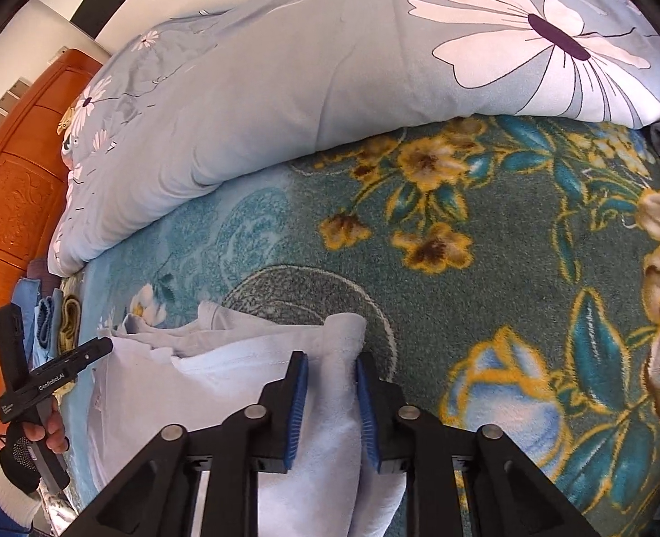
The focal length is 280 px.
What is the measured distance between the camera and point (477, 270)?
12.1 cm

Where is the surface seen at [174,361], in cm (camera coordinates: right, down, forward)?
(-10.8, 6.3, 16.2)

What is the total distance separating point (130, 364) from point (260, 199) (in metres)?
0.200

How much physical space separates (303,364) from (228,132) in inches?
7.13

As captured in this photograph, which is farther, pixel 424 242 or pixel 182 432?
pixel 424 242

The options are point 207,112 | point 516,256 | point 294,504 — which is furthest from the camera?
point 207,112

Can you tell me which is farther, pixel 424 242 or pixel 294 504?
pixel 424 242

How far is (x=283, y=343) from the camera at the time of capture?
0.128m

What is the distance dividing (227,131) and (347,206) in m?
0.117

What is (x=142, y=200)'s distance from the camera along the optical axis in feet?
0.826

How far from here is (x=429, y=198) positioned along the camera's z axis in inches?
5.67

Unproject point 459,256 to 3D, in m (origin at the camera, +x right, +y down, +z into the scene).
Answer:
(0.064, -0.007, 0.127)

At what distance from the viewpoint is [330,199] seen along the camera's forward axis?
6.87 inches

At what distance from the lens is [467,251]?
0.414ft

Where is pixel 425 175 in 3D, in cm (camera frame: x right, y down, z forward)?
(5.6, -5.5, 15.0)

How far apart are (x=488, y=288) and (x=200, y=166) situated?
22.7 cm

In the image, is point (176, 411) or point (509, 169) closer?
point (509, 169)

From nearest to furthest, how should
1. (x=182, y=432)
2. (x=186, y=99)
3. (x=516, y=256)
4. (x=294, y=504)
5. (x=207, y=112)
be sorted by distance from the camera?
(x=182, y=432)
(x=294, y=504)
(x=516, y=256)
(x=207, y=112)
(x=186, y=99)

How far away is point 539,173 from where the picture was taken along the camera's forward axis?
118 millimetres

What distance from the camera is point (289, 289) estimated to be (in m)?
0.165

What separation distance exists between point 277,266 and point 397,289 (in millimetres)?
79

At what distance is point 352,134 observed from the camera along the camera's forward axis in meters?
0.167

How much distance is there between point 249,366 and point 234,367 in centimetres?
1.1
